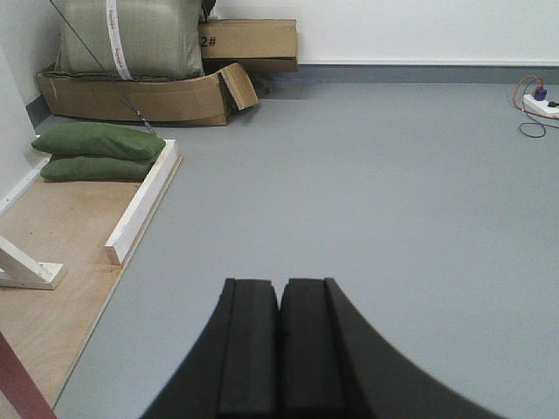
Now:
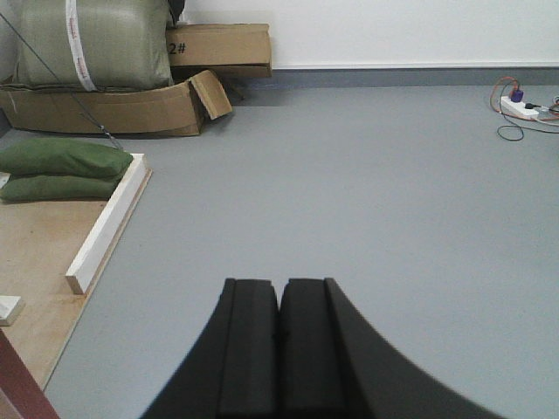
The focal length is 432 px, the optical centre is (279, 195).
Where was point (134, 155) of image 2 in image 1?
[167, 141]
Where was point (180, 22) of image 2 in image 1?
[211, 16]
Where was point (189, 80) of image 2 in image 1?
[219, 72]
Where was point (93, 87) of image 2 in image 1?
[129, 76]
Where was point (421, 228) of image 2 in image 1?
[440, 216]
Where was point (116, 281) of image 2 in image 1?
[150, 254]
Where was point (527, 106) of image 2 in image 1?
[550, 104]
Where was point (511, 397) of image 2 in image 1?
[522, 372]
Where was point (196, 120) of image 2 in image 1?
[225, 111]
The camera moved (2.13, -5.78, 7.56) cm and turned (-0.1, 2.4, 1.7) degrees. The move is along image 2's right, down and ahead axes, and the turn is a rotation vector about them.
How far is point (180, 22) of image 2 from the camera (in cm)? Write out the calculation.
In image 1: (211, 16)
Lens distortion: small
Corrected for the turn = (211, 16) rotated by (0.1, -2.4, -1.7) degrees = (187, 16)
Parallax in x = 187 - 180 = 7 px, too small to triangulate
Depth by eye ≈ 233.3 cm
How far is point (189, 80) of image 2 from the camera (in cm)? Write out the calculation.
In image 1: (219, 72)
Lens distortion: small
Corrected for the turn = (219, 72) rotated by (0.1, -2.4, -1.7) degrees = (197, 72)
Parallax in x = 197 - 189 = 8 px, too small to triangulate
Depth by eye ≈ 197.6 cm
